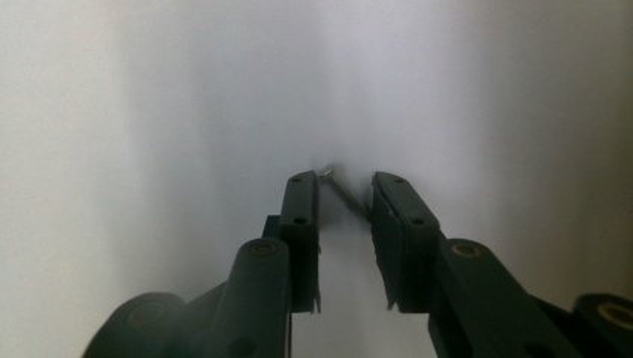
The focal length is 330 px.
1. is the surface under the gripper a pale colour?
Yes, the surface is a pale whitish grey.
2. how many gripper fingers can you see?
two fingers
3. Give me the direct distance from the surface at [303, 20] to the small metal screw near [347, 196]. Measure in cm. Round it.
approx. 6 cm
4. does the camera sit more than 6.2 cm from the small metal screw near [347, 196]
yes
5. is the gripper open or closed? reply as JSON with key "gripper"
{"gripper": "open"}
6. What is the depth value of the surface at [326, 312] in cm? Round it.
approx. 12 cm
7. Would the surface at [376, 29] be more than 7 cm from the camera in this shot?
yes
